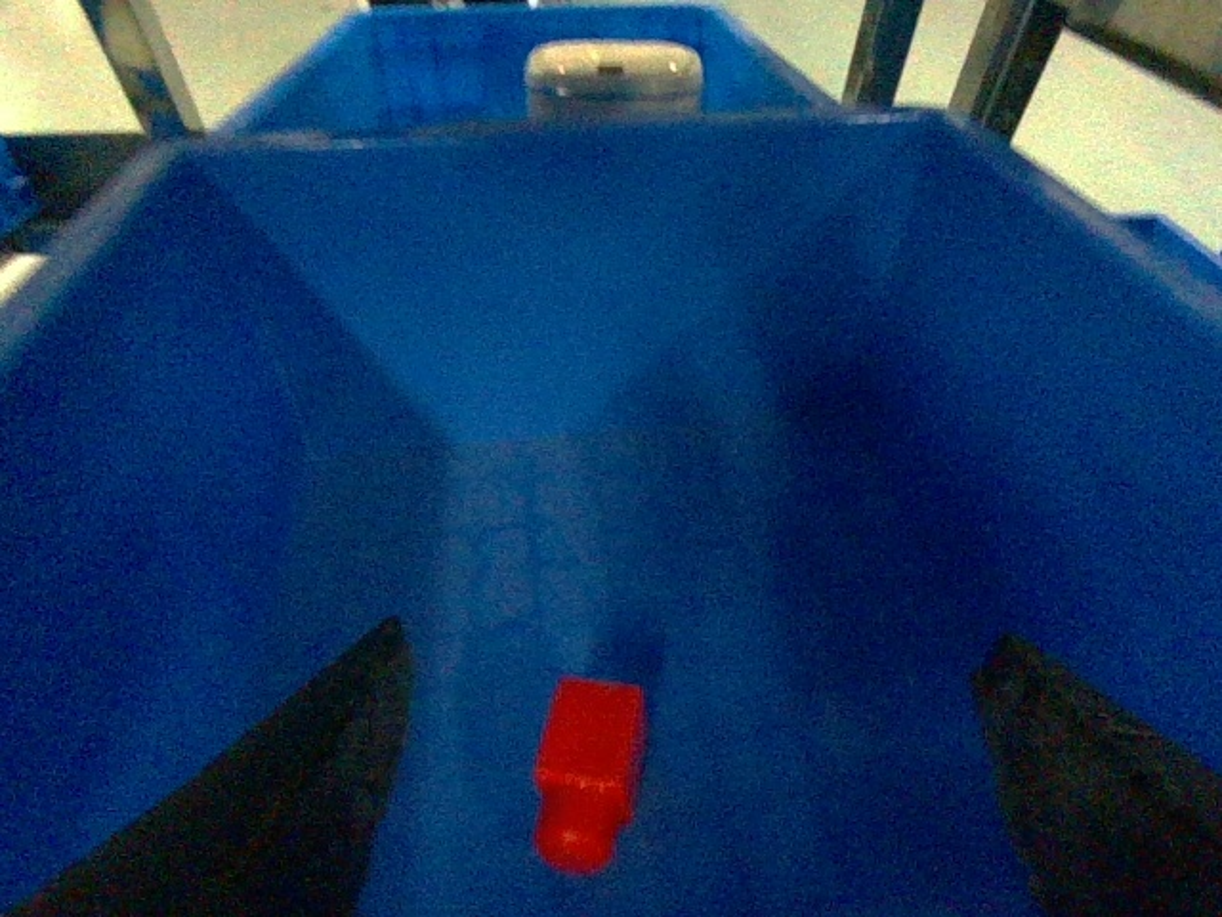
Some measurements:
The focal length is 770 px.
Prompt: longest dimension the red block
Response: Measured end to end, the red block is approximately 2 inches.

